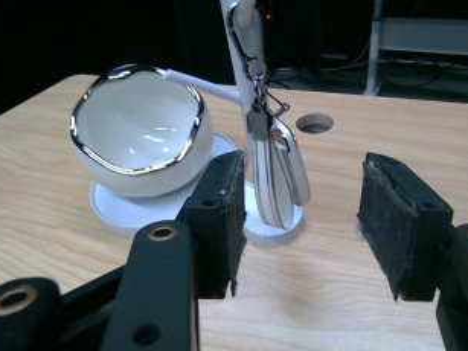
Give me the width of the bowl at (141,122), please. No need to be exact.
13cm
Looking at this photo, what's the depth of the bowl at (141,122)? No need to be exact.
Roughly 37cm.
